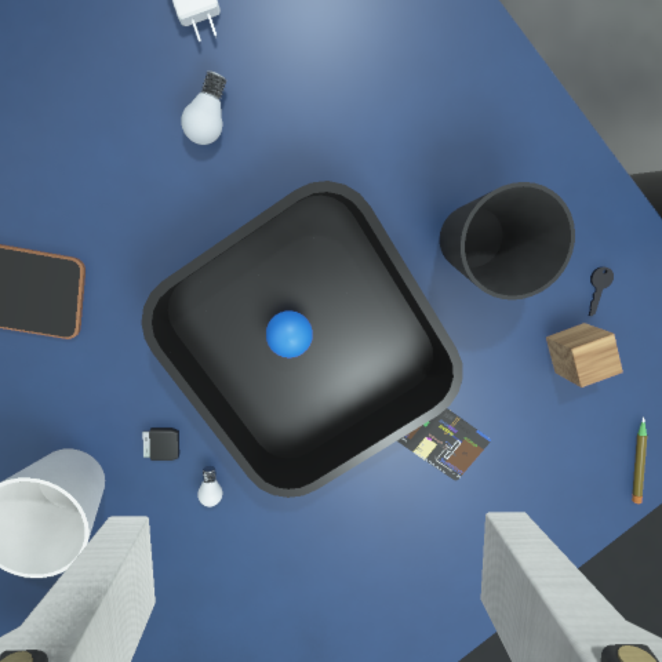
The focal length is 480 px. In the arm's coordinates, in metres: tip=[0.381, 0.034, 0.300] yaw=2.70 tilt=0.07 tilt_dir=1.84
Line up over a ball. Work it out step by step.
Ball: at (288, 334)
Spot straight below the gripper: (291, 307)
Offset right in the picture: about -0.003 m
Offset up in the picture: about -0.016 m
Picture right, in the arm's axes = (cos(yaw), sin(yaw)) = (cos(2.70), sin(2.70)) = (-0.904, 0.427)
Picture up, in the arm's axes = (-sin(yaw), cos(yaw)) = (-0.427, -0.904)
Move = offset right * picture right + offset up * picture up = -0.003 * (-0.904, 0.427) + (-0.016) * (-0.427, -0.904) = (0.010, 0.013) m
Goal = tip + move = (0.381, 0.034) + (0.010, 0.013) = (0.391, 0.047) m
Distance to move = sqrt(0.010^2 + 0.013^2) = 0.016 m
Lined up before moving (within 0.02 m)? 0.016 < 0.02, so yes
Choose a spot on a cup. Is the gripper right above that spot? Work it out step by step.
Cup: at (510, 240)
Spot straight below the gripper: (291, 307)
Offset right in the picture: about 0.186 m
Offset up in the picture: about 0.054 m
Picture right, in the arm's axes = (cos(yaw), sin(yaw)) = (cos(2.70), sin(2.70)) = (-0.904, 0.427)
Picture up, in the arm's axes = (-sin(yaw), cos(yaw)) = (-0.427, -0.904)
Move = offset right * picture right + offset up * picture up = 0.186 * (-0.904, 0.427) + 0.054 * (-0.427, -0.904) = (-0.191, 0.031) m
Goal = tip + move = (0.381, 0.034) + (-0.191, 0.031) = (0.190, 0.065) m
Distance to move = sqrt((-0.191)^2 + 0.031^2) = 0.193 m
Lined up (within 0.02 m)? 0.193 >= 0.02, so no
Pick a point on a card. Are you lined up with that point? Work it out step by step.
Card: at (447, 443)
Spot straight below the gripper: (291, 307)
Offset right in the picture: about 0.147 m
Offset up in the picture: about -0.138 m
Picture right, in the arm's axes = (cos(yaw), sin(yaw)) = (cos(2.70), sin(2.70)) = (-0.904, 0.427)
Picture up, in the arm's axes = (-sin(yaw), cos(yaw)) = (-0.427, -0.904)
Move = offset right * picture right + offset up * picture up = 0.147 * (-0.904, 0.427) + (-0.138) * (-0.427, -0.904) = (-0.074, 0.188) m
Goal = tip + move = (0.381, 0.034) + (-0.074, 0.188) = (0.307, 0.222) m
Distance to move = sqrt((-0.074)^2 + 0.188^2) = 0.202 m
Lined up (within 0.02 m)? 0.202 >= 0.02, so no
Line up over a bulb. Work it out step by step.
Bulb: at (204, 111)
Spot straight below the gripper: (291, 307)
Offset right in the picture: about -0.062 m
Offset up in the picture: about 0.155 m
Picture right, in the arm's axes = (cos(yaw), sin(yaw)) = (cos(2.70), sin(2.70)) = (-0.904, 0.427)
Picture up, in the arm's axes = (-sin(yaw), cos(yaw)) = (-0.427, -0.904)
Move = offset right * picture right + offset up * picture up = -0.062 * (-0.904, 0.427) + 0.155 * (-0.427, -0.904) = (-0.010, -0.167) m
Goal = tip + move = (0.381, 0.034) + (-0.010, -0.167) = (0.371, -0.133) m
Distance to move = sqrt((-0.010)^2 + (-0.167)^2) = 0.167 m
Lined up before moving (within 0.02 m)? 0.167 >= 0.02, so no
